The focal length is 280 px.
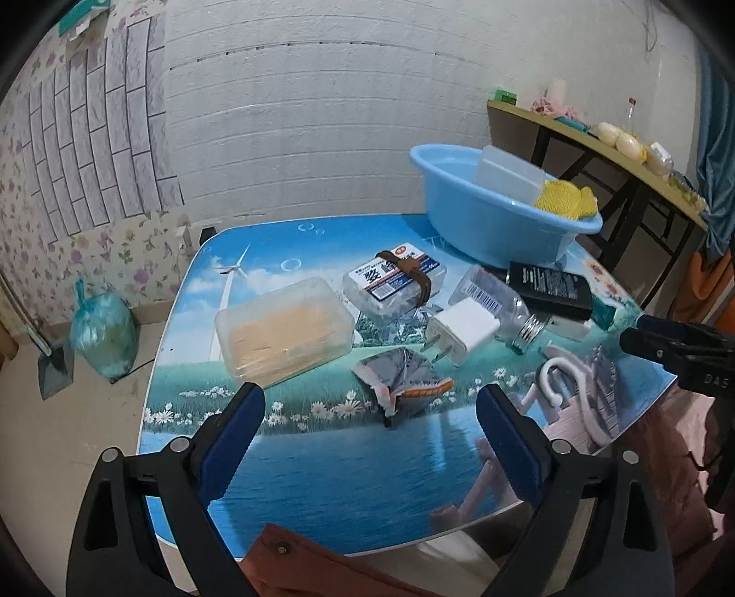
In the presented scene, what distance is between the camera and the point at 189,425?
15.1 cm

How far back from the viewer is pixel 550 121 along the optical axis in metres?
0.445

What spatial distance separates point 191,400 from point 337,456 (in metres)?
0.111

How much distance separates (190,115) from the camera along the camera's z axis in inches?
18.70

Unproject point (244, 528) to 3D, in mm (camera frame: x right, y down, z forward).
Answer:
(-70, 124, 110)

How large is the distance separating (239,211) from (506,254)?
2.352 ft

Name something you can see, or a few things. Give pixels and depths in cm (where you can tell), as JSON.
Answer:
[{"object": "white plug", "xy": [460, 329], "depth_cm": 19.5}, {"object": "white hook", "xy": [584, 390], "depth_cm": 17.3}, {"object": "picture-printed table", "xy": [331, 478], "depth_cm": 14.0}, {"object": "clear lidded box", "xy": [283, 331]}]

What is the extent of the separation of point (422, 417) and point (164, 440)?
17.8 cm

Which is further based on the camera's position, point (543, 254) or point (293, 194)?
point (293, 194)

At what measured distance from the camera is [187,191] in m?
0.617

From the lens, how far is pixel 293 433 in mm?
158

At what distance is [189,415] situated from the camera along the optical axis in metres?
0.156

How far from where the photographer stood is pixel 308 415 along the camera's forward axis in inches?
6.63

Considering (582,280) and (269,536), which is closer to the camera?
(269,536)

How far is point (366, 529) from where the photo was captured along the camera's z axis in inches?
4.66

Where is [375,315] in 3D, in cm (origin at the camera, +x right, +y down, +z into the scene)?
(0.5, 0.7, 22.0)

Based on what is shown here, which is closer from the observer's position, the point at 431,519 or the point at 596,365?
the point at 431,519
